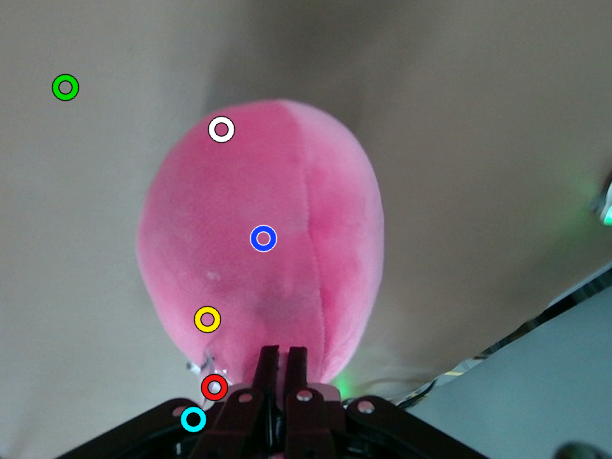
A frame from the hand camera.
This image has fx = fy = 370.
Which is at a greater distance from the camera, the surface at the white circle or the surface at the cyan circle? the surface at the white circle
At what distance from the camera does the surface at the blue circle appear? approx. 19.2 cm
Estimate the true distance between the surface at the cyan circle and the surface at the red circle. approx. 6.3 cm
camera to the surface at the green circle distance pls approx. 37.1 cm
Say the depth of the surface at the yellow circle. approx. 18.1 cm
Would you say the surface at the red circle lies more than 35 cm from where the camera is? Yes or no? no
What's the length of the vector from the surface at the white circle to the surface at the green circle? approx. 26.5 cm
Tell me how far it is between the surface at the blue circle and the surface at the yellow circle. approx. 4.9 cm
